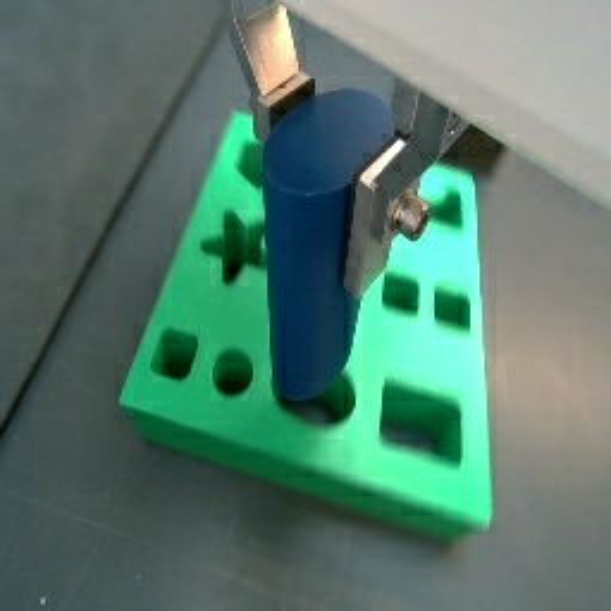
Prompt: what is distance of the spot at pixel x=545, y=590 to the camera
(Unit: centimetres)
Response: About 25 centimetres.

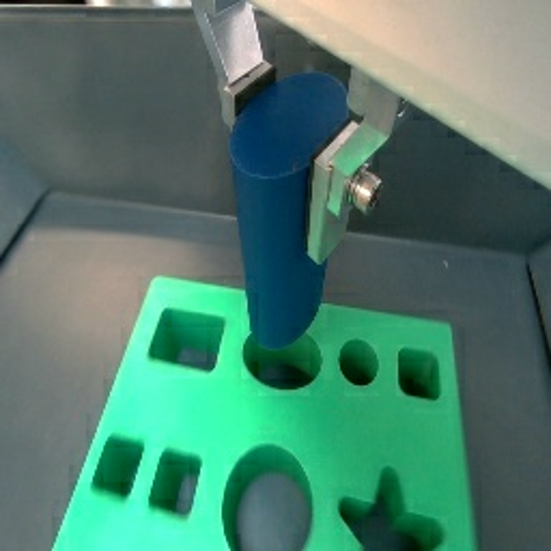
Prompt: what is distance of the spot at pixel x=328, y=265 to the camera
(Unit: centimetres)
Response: About 33 centimetres.

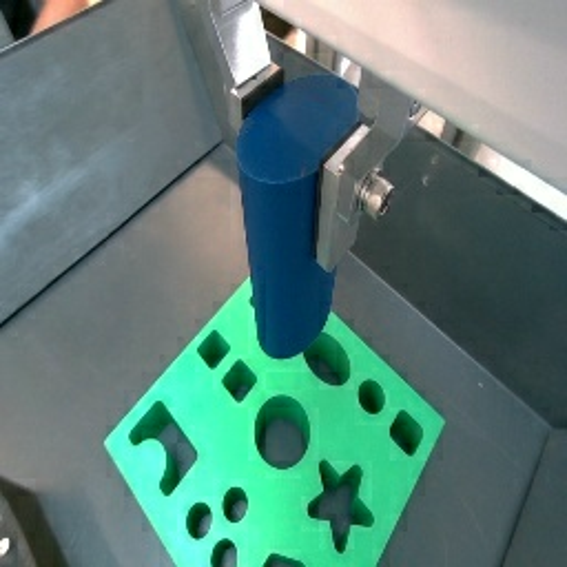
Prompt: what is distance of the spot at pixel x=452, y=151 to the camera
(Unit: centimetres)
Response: About 34 centimetres.

